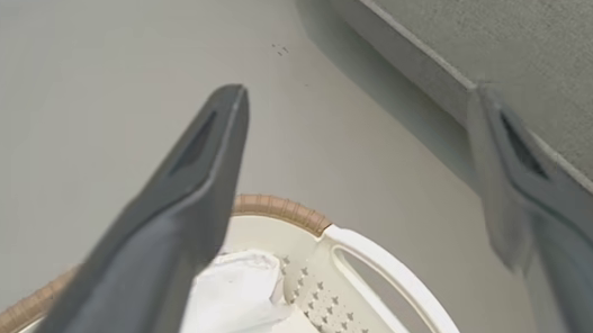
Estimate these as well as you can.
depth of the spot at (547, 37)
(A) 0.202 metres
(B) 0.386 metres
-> B
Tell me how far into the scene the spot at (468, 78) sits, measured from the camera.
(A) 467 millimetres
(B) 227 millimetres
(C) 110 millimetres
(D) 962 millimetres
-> A
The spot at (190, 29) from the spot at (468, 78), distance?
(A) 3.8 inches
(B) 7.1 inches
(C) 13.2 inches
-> C
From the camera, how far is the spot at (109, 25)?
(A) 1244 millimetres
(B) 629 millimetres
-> B
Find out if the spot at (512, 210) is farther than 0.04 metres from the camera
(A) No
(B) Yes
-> B
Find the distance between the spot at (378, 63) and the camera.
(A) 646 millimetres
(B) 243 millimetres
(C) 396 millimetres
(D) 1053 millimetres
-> A
